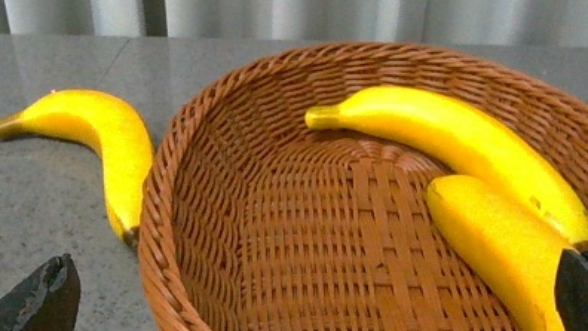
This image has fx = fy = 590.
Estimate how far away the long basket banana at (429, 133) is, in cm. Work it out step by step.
Physical span ≈ 15.6 cm
Edges: (349, 98), (578, 198)
Span in pixels = √((578 − 349)² + (198 − 98)²) = 250 px
Depth = focal length × physical span ÷ span in pixels = 590 × 15.6 ÷ 250 = 36.8 cm
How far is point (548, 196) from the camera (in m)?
0.308
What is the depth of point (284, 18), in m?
0.640
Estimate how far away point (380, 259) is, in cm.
31.9
